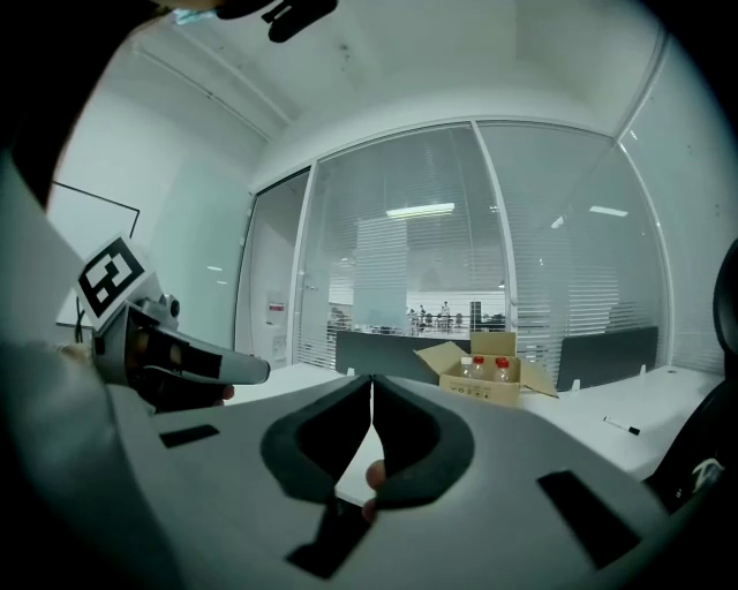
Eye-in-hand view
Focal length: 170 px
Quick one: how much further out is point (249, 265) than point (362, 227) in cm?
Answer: roughly 87.4 cm
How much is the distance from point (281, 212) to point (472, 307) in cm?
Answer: roughly 255.5 cm
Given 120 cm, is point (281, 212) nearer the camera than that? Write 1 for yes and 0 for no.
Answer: 0
